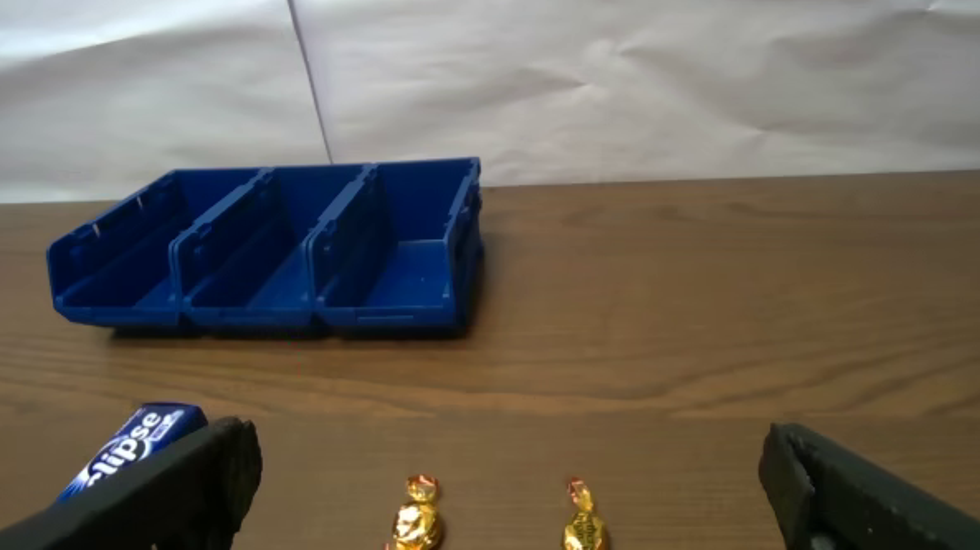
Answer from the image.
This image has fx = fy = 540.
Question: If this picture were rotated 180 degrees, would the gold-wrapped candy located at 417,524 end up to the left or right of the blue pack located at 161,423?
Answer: Left

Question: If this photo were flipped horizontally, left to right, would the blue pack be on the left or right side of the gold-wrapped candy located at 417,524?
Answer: Right

